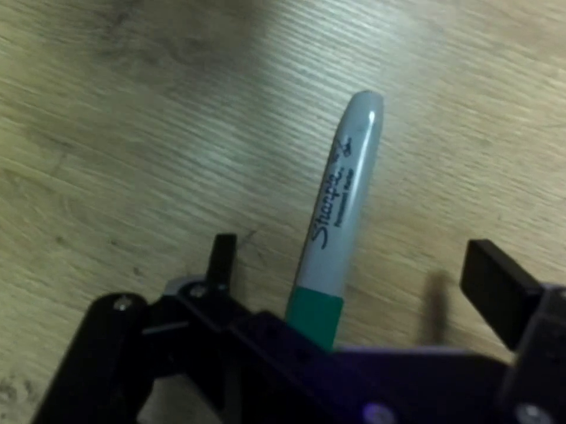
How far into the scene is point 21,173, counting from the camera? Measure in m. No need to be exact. 0.18 m
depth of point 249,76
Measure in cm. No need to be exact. 19 cm
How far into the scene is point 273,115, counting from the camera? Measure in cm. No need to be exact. 19 cm
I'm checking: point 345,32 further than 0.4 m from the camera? Nope
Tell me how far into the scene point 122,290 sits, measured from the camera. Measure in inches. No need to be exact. 7 in
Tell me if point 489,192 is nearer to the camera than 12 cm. Nope
